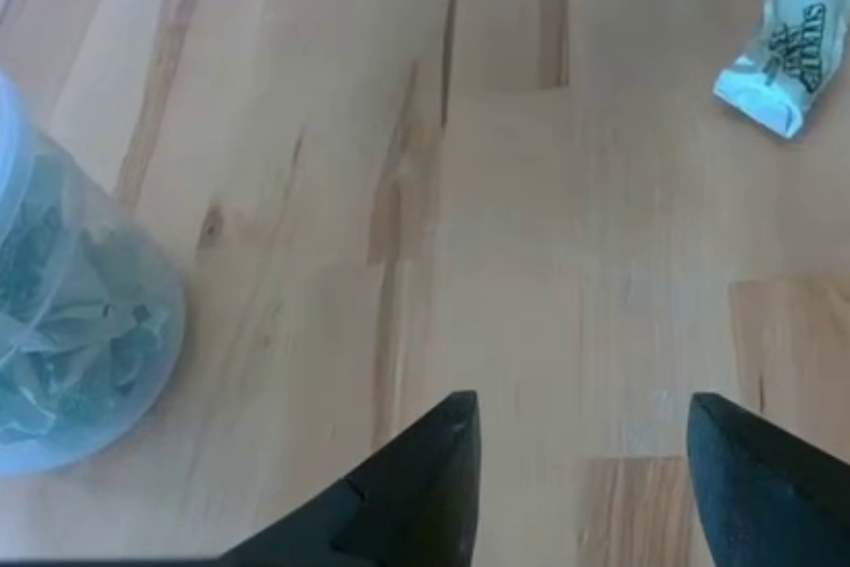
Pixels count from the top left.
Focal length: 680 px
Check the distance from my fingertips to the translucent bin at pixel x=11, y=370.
14.1cm away.

